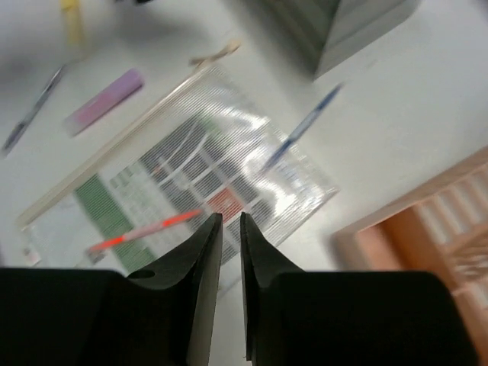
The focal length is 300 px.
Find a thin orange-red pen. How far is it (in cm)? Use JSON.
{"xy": [142, 232], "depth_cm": 35.9}
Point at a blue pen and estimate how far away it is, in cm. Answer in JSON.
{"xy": [307, 122], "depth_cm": 37.5}
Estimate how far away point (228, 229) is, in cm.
35.7
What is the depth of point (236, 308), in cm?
34.4
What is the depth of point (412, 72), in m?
0.383
